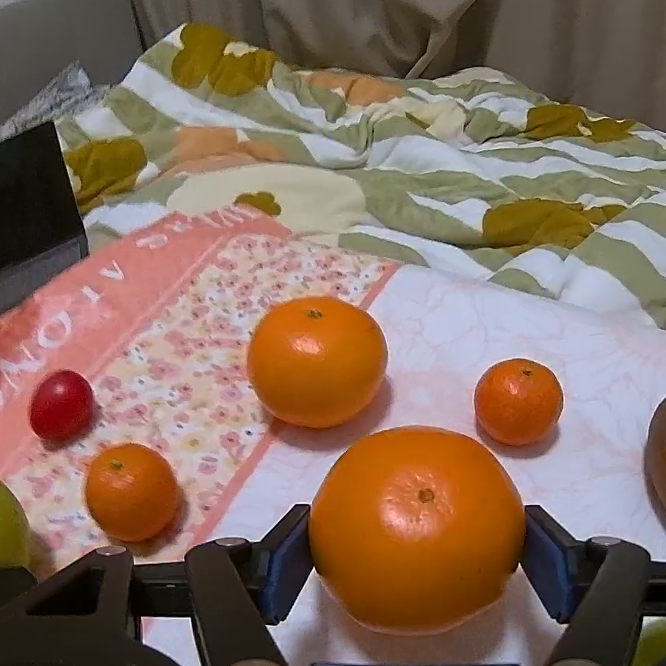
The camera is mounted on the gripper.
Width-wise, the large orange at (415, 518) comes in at 4.9 cm.
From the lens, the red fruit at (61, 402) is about 20.9 cm away.
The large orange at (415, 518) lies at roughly 11.4 cm from the camera.
